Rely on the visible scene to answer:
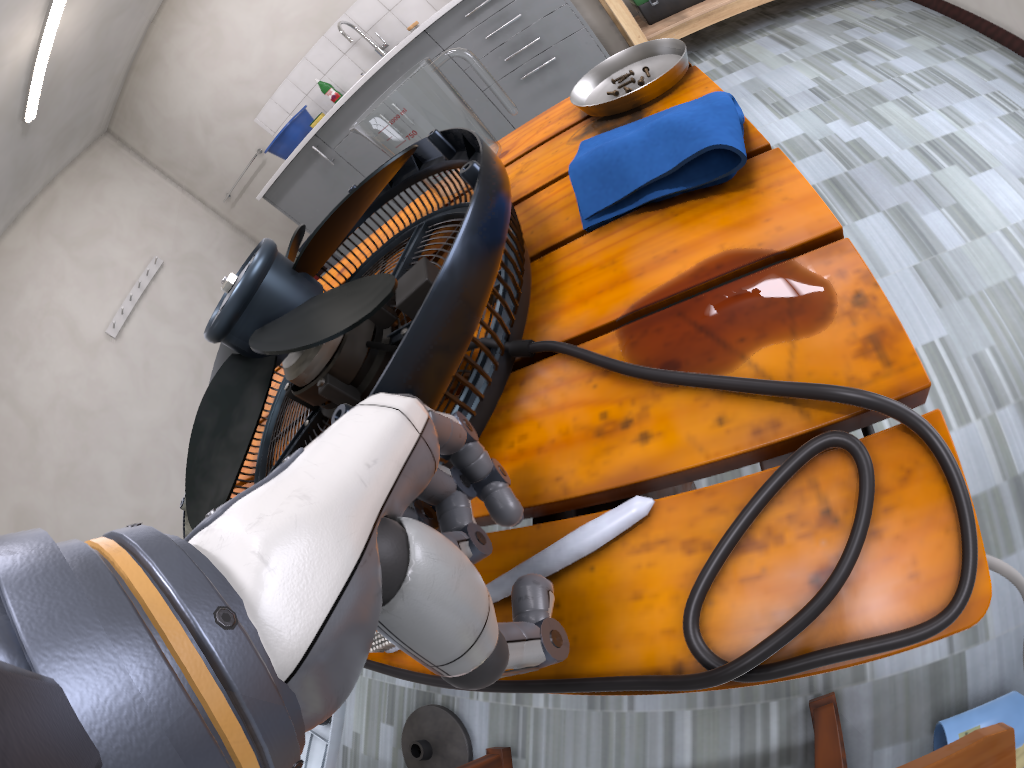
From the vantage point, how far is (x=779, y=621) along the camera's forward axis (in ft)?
0.405

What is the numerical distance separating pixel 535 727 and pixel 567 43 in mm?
2516

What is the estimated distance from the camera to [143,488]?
207.0 cm

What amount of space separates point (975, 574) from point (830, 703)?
70.8 centimetres

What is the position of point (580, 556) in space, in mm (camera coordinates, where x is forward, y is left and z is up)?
(183, -30, -75)

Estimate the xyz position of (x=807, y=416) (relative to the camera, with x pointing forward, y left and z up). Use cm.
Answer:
(15.3, -12.0, -1.3)

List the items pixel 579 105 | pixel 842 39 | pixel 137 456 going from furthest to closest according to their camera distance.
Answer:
pixel 137 456, pixel 842 39, pixel 579 105

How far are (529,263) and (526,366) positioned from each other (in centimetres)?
8.5

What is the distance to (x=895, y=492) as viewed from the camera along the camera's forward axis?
116mm

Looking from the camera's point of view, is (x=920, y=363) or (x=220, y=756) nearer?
(x=220, y=756)

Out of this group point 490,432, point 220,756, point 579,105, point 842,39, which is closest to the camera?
point 220,756

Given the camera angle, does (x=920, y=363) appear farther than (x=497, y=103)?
No

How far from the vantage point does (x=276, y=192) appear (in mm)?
2330

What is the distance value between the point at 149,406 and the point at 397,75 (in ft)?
8.287

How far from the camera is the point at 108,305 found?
212.2cm

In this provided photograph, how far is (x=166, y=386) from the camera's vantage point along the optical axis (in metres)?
2.401

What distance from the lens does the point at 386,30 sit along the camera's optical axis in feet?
6.509

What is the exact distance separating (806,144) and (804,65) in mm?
613

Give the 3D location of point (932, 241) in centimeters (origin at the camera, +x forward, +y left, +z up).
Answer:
(69.0, -101.2, 34.3)

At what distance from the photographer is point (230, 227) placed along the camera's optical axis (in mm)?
3140

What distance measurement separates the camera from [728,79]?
1.458m

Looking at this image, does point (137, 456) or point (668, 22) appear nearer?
point (668, 22)

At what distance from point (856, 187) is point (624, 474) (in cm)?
127.9
